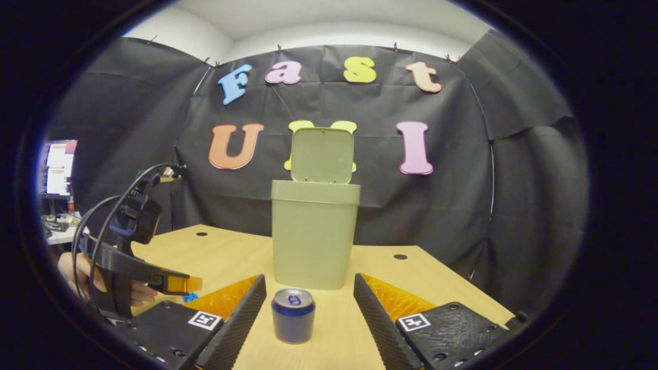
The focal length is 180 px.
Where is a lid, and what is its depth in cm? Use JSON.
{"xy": [320, 144], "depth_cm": 54.5}
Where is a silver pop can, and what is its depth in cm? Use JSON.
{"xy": [292, 304], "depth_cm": 19.3}
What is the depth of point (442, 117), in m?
0.69
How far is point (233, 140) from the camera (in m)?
0.91
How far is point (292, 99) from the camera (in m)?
0.90
